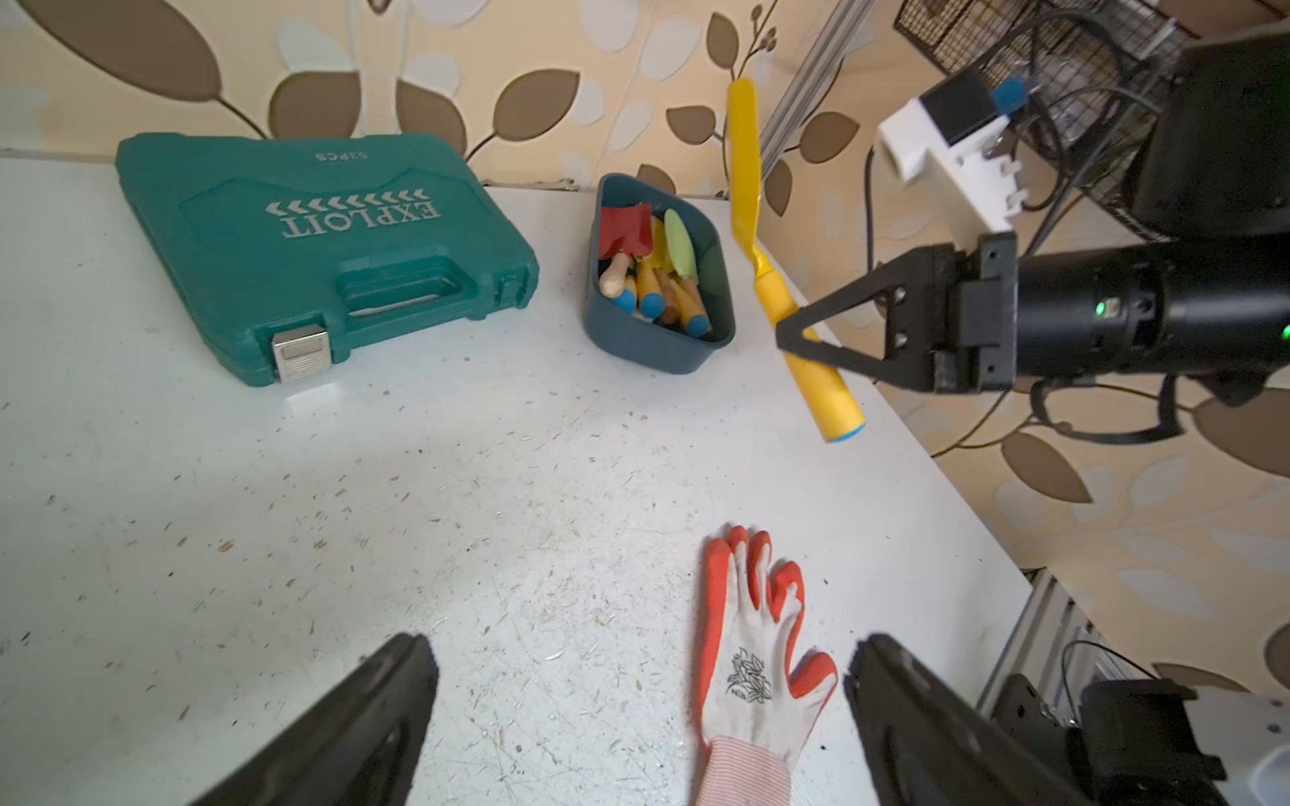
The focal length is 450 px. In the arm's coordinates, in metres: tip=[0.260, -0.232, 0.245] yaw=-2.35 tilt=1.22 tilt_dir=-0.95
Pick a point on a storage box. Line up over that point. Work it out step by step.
Storage box: at (650, 348)
Going straight down, the gripper lands at: (468, 755)
Offset right in the picture ≈ 0.095 m
Offset up in the picture ≈ 0.313 m
Picture right, in the arm's axes = (cos(yaw), sin(yaw)) = (cos(-2.35), sin(-2.35)) = (-0.703, -0.711)
Picture up, in the arm's axes = (-sin(yaw), cos(yaw)) = (0.711, -0.703)
Move = offset right × picture right + offset up × picture up = 0.095 × (-0.703, -0.711) + 0.313 × (0.711, -0.703) = (0.156, -0.288) m
Target = tip + move = (0.260, -0.232) + (0.156, -0.288) = (0.416, -0.520) m
Length of the move = √(0.156² + (-0.288)²) = 0.328 m
Lined up before the move (within 0.02 m)? 0.328 ≥ 0.02, so no
